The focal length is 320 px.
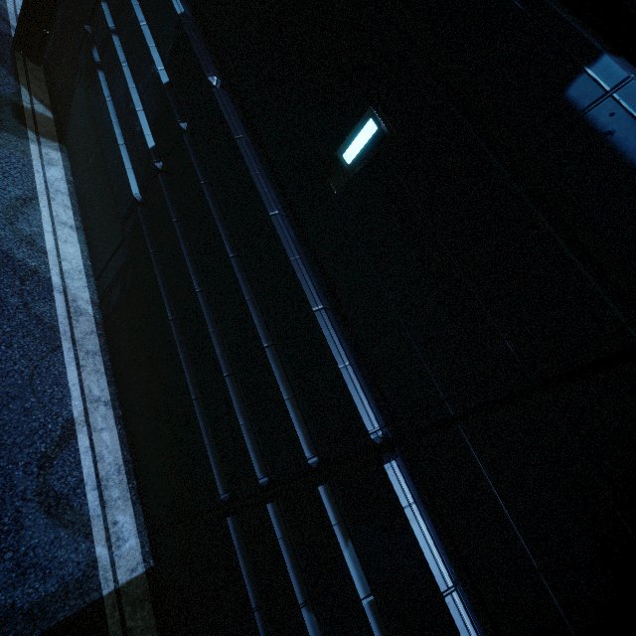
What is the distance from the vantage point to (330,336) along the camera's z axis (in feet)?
12.2

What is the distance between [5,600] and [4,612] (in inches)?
5.6

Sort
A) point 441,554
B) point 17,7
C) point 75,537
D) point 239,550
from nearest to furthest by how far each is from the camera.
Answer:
point 441,554 < point 239,550 < point 75,537 < point 17,7

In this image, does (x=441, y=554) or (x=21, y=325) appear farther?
(x=21, y=325)

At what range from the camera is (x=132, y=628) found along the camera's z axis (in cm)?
552

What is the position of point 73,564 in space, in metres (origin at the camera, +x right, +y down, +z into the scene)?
(-4.16, 4.19, 5.40)

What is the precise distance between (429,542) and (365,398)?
4.70 feet

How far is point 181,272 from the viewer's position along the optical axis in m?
5.49

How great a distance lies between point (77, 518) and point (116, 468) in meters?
0.98

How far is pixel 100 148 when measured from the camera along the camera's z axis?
8.19 meters

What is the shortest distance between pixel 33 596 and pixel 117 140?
28.1 ft

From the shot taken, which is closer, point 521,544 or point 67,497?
point 521,544

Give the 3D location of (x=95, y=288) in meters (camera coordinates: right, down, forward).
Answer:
(-5.72, -0.75, 8.19)

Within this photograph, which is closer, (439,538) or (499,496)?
(499,496)

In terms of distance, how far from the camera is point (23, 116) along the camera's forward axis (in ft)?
30.4

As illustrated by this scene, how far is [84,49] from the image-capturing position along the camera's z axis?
27.7 feet

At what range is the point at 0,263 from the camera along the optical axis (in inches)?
272

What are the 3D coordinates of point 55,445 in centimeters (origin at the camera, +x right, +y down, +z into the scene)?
(-498, 242, 603)

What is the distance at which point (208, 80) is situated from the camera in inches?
206

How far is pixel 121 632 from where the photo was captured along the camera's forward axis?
541cm

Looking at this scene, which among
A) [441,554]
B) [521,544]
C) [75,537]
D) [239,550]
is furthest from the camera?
[75,537]

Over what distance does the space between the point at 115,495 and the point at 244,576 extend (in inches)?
140

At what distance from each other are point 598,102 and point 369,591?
15.9 feet
